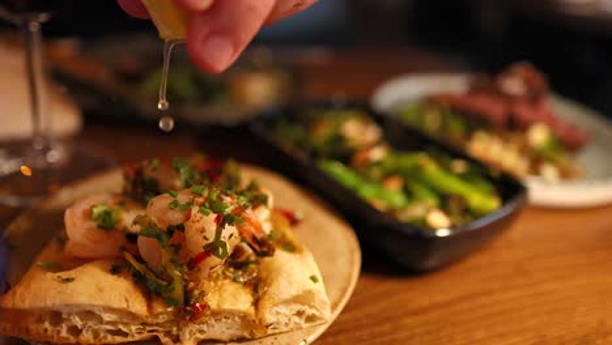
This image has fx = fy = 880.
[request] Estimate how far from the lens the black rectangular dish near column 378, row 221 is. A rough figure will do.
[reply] roughly 51 cm
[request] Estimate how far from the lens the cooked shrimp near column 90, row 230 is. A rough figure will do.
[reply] roughly 45 cm
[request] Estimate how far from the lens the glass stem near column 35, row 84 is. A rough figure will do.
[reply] roughly 57 cm
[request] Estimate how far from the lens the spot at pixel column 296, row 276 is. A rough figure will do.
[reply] roughly 45 cm
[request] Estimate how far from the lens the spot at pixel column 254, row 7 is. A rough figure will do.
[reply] roughly 40 cm
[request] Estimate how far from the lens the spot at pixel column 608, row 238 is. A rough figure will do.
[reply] roughly 58 cm
